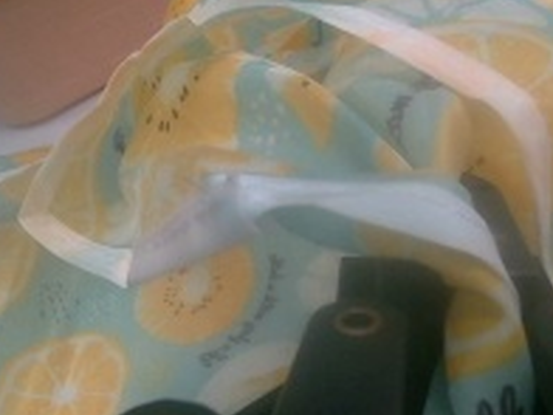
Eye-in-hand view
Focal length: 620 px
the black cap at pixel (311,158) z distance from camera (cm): black cap not found
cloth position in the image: (345,159)
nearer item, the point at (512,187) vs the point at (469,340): point at (469,340)
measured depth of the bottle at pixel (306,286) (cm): no bottle visible
